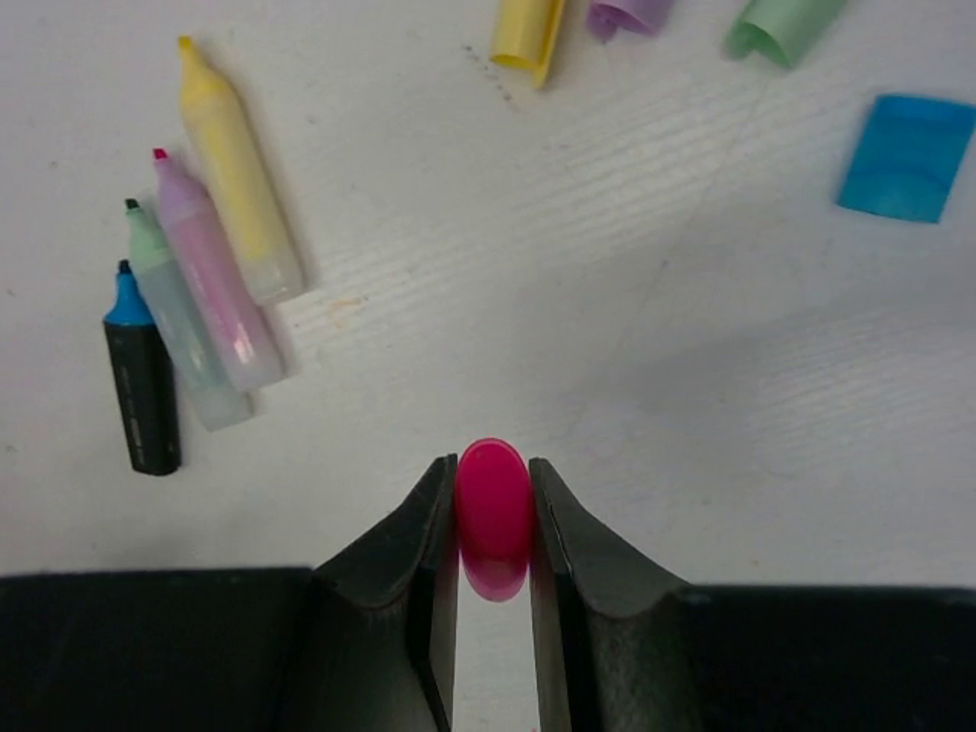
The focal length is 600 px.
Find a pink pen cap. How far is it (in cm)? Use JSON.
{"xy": [496, 520], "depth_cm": 11.4}
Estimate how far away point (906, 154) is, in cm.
16.0
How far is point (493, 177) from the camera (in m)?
0.21
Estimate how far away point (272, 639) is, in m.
0.03
